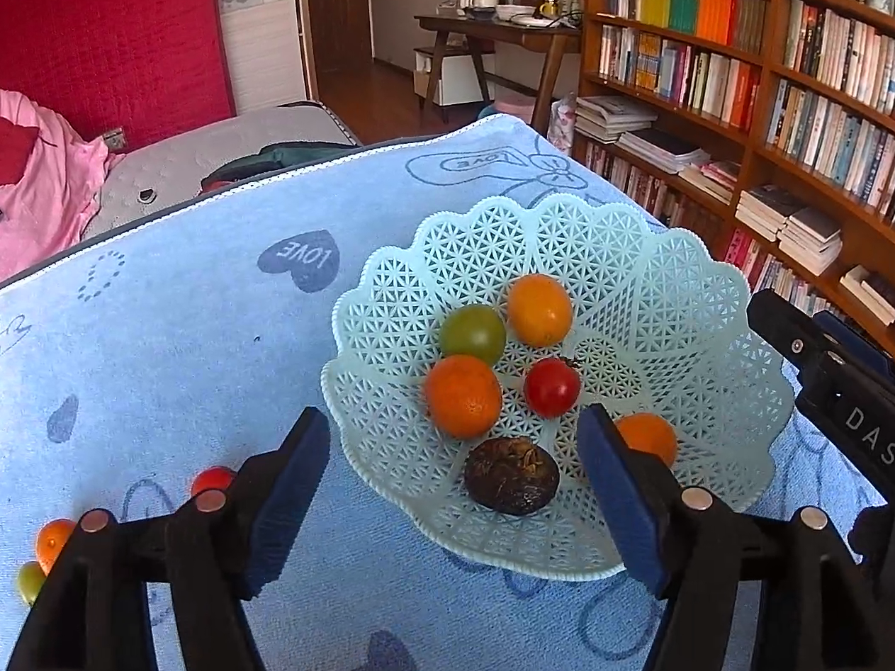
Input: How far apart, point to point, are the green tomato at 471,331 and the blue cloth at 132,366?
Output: 22.5 cm
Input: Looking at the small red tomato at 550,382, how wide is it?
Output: 2.7 cm
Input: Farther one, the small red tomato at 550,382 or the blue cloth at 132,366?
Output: the blue cloth
